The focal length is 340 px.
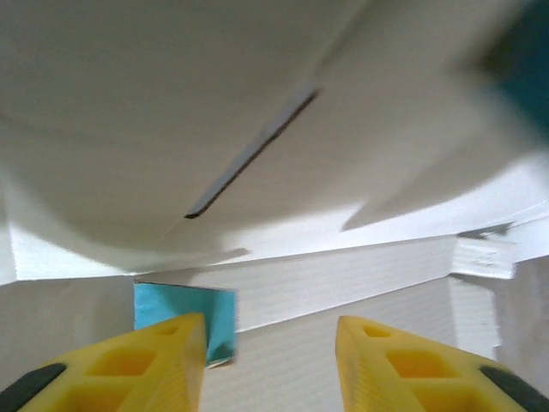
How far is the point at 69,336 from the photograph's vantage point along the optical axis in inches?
3.79

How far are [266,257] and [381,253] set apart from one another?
76 millimetres

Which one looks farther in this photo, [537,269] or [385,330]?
[537,269]

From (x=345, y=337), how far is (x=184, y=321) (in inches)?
1.61

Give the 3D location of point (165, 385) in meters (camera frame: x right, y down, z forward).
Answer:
(-0.019, 0.033, 0.062)

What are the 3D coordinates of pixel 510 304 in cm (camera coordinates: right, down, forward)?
(19.2, 7.6, 26.5)

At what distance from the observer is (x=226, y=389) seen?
12.1 cm

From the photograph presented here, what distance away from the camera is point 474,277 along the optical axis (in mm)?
237

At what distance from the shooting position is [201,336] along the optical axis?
0.290 ft

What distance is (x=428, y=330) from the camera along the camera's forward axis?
19.7cm

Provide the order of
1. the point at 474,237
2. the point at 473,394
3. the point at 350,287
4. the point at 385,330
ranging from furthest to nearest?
the point at 474,237 → the point at 350,287 → the point at 385,330 → the point at 473,394

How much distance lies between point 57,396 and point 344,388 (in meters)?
0.07

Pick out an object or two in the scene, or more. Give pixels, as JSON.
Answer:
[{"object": "small teal square", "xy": [220, 318]}]

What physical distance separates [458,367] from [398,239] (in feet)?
0.39

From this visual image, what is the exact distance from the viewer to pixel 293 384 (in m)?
0.14

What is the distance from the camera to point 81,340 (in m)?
0.10

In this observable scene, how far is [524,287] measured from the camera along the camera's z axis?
0.28 meters

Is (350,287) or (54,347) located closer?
(54,347)
